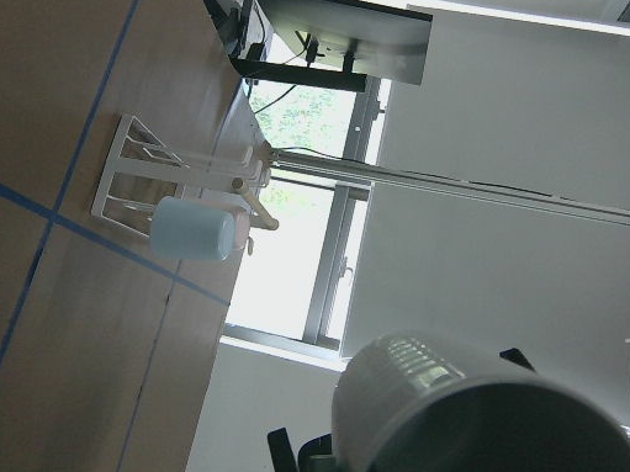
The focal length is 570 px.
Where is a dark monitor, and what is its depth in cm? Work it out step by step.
Position in the image: (371, 38)
Edge pixels: (268, 18), (426, 51)
Apparent size = sqrt((426 - 268)**2 + (51 - 18)**2) = 161 px
Actual size ~ 31.4 cm
Depth = focal length * actual size / apparent size = 570 * 31.4 / 161 = 111.2 cm
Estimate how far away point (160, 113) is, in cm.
81.3
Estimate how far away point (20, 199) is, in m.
0.554
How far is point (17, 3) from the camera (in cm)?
50.2
